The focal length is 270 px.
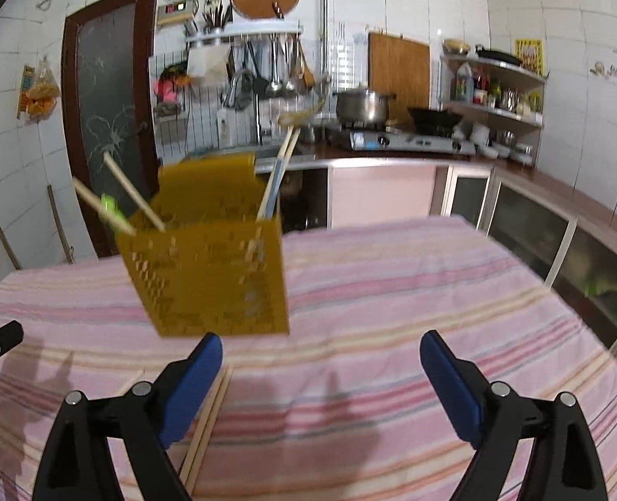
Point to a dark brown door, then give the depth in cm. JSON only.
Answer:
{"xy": [107, 114], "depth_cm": 107.7}

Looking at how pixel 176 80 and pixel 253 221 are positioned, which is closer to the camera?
pixel 253 221

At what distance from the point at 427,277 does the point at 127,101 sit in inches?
64.34

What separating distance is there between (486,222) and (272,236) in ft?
4.76

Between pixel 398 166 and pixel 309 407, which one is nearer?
pixel 309 407

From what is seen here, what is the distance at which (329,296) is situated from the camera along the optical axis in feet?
1.03

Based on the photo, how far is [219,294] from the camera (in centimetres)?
23.8

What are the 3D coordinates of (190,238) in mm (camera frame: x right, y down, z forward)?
(-96, -10, 206)

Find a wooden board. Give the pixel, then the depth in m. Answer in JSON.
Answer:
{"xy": [400, 73], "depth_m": 1.319}

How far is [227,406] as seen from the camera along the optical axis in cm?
19.4

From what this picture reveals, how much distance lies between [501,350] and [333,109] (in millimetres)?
1453

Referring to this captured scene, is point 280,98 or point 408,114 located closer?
point 280,98

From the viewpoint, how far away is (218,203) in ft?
0.90

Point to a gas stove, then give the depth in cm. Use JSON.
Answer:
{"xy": [406, 142], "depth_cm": 105.6}

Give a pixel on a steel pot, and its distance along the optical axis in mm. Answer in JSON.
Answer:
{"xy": [362, 104], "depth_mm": 1035}

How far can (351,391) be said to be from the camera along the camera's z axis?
0.21 m

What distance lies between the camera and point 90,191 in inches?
49.72

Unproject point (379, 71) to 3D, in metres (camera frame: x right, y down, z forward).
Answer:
(0.401, -1.050, 1.294)

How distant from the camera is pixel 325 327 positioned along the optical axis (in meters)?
0.27

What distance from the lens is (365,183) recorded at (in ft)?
3.54

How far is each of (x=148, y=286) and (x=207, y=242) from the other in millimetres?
85
